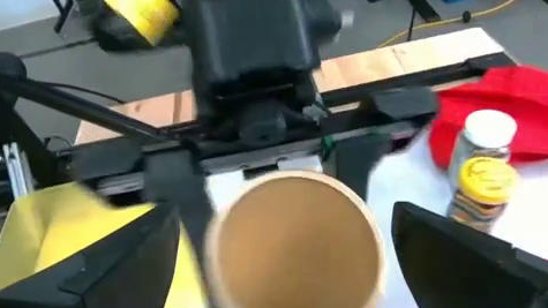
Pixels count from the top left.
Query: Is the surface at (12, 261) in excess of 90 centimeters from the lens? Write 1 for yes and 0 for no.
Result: 0
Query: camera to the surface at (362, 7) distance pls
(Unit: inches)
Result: 90.8 inches
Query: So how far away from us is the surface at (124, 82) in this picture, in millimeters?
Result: 2155 millimeters
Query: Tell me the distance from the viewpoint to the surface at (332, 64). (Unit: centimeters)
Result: 69.0 centimeters
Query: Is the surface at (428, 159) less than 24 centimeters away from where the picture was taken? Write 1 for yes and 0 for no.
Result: 0
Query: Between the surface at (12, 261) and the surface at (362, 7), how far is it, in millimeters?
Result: 2292 millimeters
